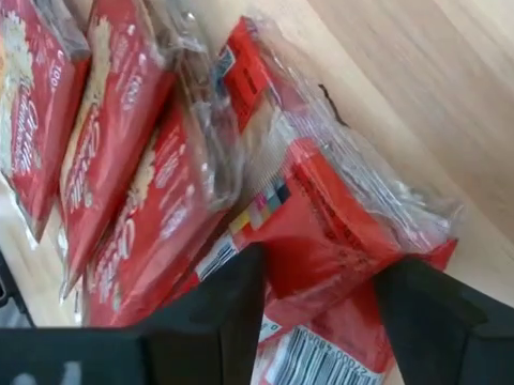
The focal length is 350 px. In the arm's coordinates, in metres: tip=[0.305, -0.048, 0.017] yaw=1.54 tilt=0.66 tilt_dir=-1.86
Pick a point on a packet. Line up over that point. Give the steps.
Packet: at (318, 241)
Where the gripper would land: (324, 253)
Error right in the picture ≈ 0.005 m
Error up in the picture ≈ 0.008 m
Picture right, in the arm's axes = (cos(yaw), sin(yaw)) = (cos(1.54), sin(1.54)) = (0.031, 1.000)
Picture up, in the arm's axes = (-sin(yaw), cos(yaw)) = (-1.000, 0.031)
Move = error right * picture right + error up * picture up = 0.005 * (0.031, 1.000) + 0.008 * (-1.000, 0.031) = (-0.008, 0.005) m
New position = tip + move = (0.305, -0.048) + (-0.008, 0.005) = (0.297, -0.043) m
Distance to move = sqrt((-0.008)^2 + 0.005^2) = 0.009 m
Lined up to begin with (within 0.02 m)? 0.009 < 0.02, so yes
